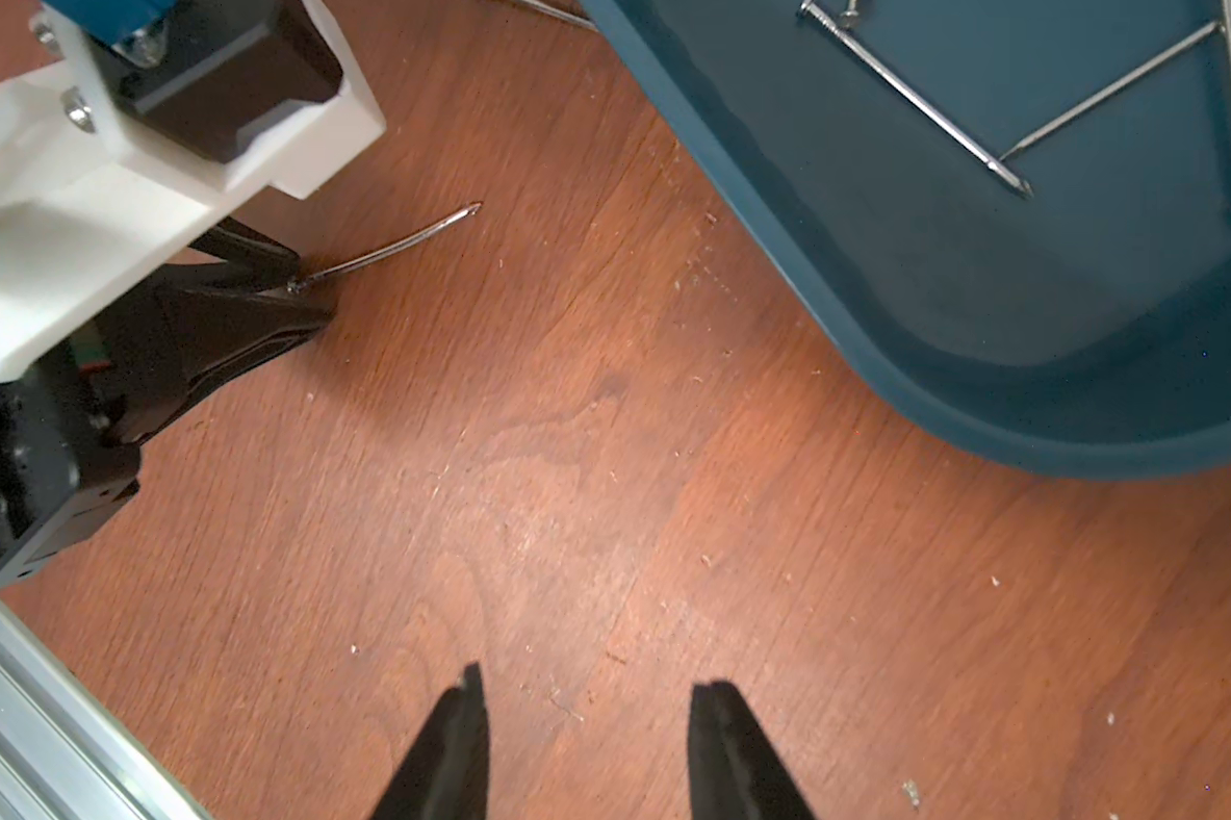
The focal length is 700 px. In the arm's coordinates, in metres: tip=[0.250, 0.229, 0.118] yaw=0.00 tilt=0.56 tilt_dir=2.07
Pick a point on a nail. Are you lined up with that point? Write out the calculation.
Nail: pixel (811, 9)
Where the gripper would land: (709, 530)
Error right in the picture ~ 0.028 m
Error up in the picture ~ 0.134 m
Picture right, in the arm's axes = (cos(yaw), sin(yaw)) = (cos(0.00), sin(0.00)) = (1.000, 0.000)
Picture up, in the arm's axes = (-sin(yaw), cos(yaw)) = (0.000, 1.000)
Move = error right * picture right + error up * picture up = 0.028 * (1.000, 0.000) + 0.134 * (0.000, 1.000) = (0.028, 0.134) m
New position = tip + move = (0.250, 0.229) + (0.028, 0.134) = (0.278, 0.363) m
Length of the move = sqrt(0.028**2 + 0.134**2) = 0.137 m
Lined up (within 0.02 m)? 0.137 >= 0.02, so no
